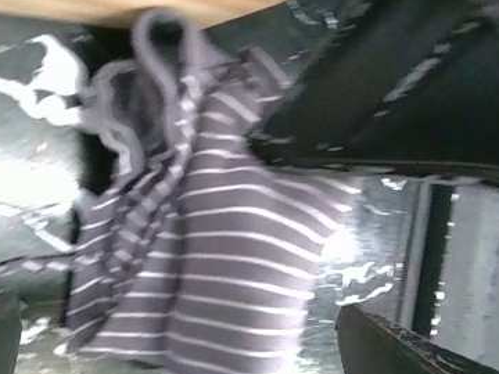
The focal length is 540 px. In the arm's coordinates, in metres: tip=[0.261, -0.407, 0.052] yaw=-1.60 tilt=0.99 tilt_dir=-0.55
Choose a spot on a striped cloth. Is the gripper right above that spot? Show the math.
Striped cloth: pixel (196, 259)
Spot straight below the gripper: (133, 302)
Offset right in the image ~ 0.013 m
Offset up in the image ~ 0.013 m
Image right, in the arm's axes = (cos(yaw), sin(yaw)) = (cos(-1.60), sin(-1.60)) = (-0.029, -1.000)
Image up, in the arm's axes = (-sin(yaw), cos(yaw)) = (1.000, -0.029)
Move = offset right * image right + offset up * image up = 0.013 * (-0.029, -1.000) + 0.013 * (1.000, -0.029) = (0.013, -0.013) m
New position = tip + move = (0.261, -0.407) + (0.013, -0.013) = (0.274, -0.420) m
Length of the move = sqrt(0.013**2 + (-0.013)**2) = 0.018 m
Lined up (within 0.02 m)? 0.018 < 0.02, so yes
